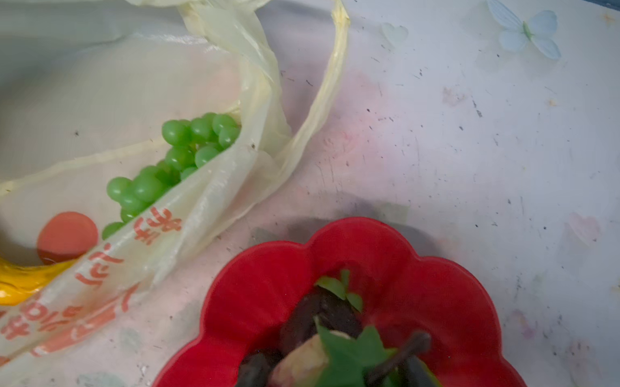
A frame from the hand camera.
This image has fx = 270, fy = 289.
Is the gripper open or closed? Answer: The gripper can't be seen in this photo, so there's no telling.
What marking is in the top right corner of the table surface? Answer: There is a pale blue butterfly printed there.
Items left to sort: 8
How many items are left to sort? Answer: 8 items.
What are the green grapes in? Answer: A pale plastic bag.
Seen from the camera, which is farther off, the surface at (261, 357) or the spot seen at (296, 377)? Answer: The surface at (261, 357).
